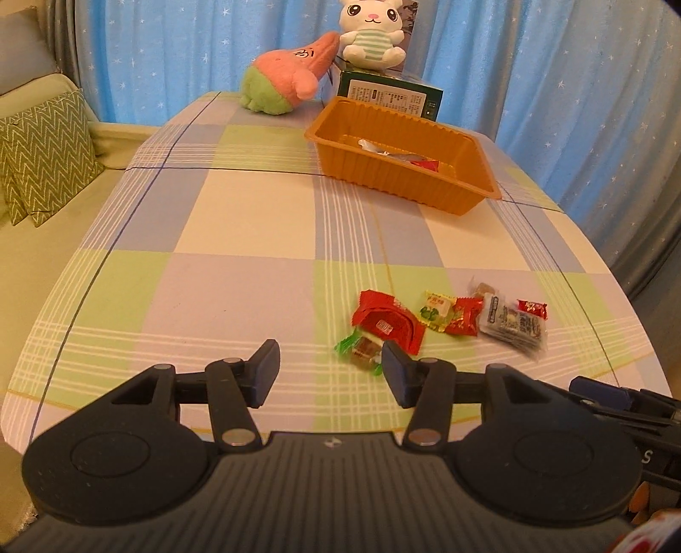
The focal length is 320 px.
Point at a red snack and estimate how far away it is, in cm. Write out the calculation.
Pixel: (381, 315)
Opposite edges: (359, 304), (423, 336)
Size in pixels = √((423 − 359)² + (336 − 304)²) = 72 px
True size ≈ 6.3 cm
Distance = focal length × true size / size in pixels = 320 × 6.3 / 72 = 28.0 cm
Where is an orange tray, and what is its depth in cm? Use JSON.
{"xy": [412, 137], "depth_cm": 52.5}
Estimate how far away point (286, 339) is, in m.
0.25
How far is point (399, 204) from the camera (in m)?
0.42
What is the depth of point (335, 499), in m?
0.04
